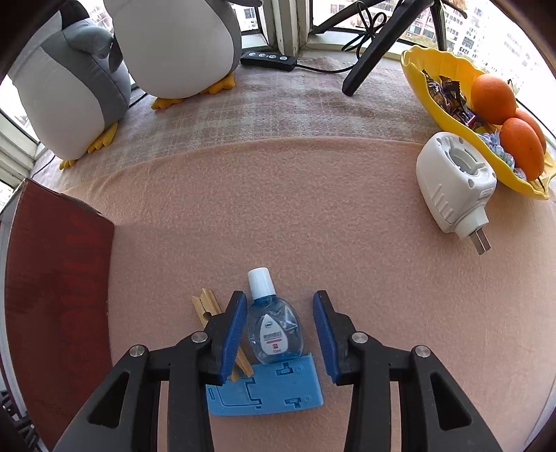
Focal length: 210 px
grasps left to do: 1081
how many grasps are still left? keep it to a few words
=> 1081 grasps left
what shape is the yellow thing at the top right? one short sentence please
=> it's a curved, open bowl with a wavy rim.
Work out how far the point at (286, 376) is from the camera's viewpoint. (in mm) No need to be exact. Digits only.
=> 109
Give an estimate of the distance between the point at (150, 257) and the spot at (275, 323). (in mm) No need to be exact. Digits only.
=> 106
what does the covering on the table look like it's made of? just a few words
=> woven fabric, like cloth
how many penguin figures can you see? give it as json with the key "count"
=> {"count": 2}
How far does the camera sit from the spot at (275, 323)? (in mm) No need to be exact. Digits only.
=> 107
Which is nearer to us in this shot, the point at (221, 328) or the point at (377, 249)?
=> point at (221, 328)
